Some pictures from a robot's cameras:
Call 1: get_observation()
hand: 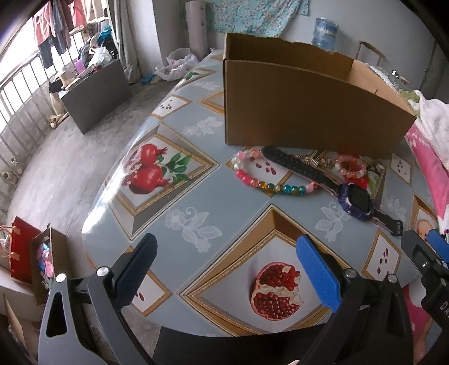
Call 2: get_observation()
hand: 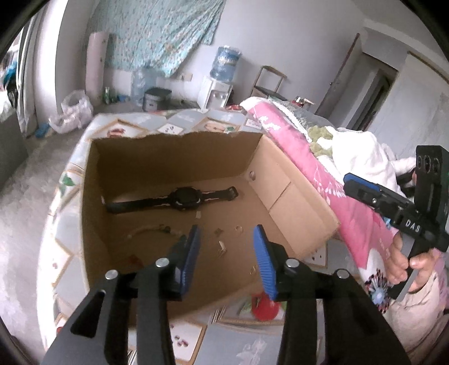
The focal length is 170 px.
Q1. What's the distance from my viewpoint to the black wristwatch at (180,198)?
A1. 27.8cm

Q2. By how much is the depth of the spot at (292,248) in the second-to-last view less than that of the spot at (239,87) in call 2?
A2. 167.3cm

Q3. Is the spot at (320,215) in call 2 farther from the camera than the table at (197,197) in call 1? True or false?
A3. true

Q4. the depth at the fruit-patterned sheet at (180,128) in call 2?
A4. 45.8cm

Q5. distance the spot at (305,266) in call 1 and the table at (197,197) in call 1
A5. 12.8cm

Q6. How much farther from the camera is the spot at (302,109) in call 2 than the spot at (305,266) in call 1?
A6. 67.8cm

